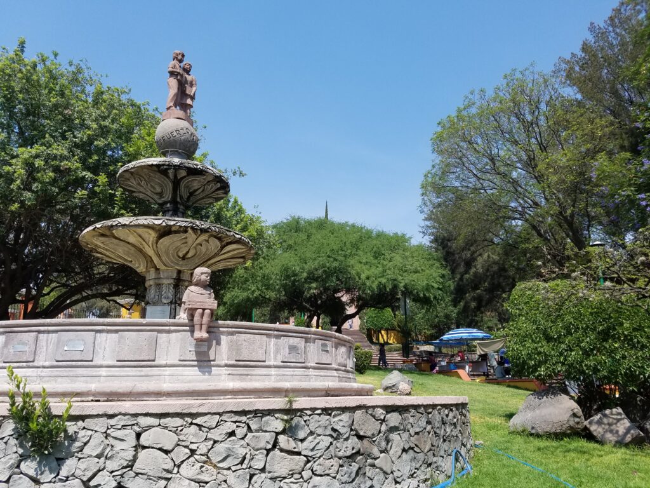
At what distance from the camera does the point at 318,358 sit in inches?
322

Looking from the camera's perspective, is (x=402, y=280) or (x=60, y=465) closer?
(x=60, y=465)

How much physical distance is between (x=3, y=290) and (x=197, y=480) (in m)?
17.8

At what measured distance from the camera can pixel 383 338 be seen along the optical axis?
48375 mm

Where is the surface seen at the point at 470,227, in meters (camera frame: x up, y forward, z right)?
(0.88, 27.75, 7.90)

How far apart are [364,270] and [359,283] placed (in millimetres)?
701

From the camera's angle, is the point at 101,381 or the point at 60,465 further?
the point at 101,381

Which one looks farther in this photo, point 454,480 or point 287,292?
point 287,292

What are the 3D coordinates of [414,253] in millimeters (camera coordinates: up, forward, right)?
(-552, 28688, 5038)

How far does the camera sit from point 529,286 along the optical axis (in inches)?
511

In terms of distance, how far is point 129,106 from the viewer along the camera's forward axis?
19938 millimetres

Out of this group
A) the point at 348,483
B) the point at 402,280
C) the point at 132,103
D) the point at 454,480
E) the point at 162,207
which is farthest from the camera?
the point at 402,280

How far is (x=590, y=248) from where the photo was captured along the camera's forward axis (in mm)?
12633

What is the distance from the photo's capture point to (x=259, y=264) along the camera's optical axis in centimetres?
2459

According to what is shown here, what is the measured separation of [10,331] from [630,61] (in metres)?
24.3

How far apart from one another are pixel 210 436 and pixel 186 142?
723cm

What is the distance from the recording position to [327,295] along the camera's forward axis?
27672 mm

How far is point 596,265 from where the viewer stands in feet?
35.7

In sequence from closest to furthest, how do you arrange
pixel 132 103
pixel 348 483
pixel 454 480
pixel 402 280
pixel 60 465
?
pixel 60 465 < pixel 348 483 < pixel 454 480 < pixel 132 103 < pixel 402 280

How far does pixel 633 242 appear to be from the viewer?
11.0m

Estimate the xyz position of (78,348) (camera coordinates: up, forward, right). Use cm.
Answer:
(-138, 676, -326)

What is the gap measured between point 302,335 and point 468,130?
2139cm

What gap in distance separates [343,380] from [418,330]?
4553cm
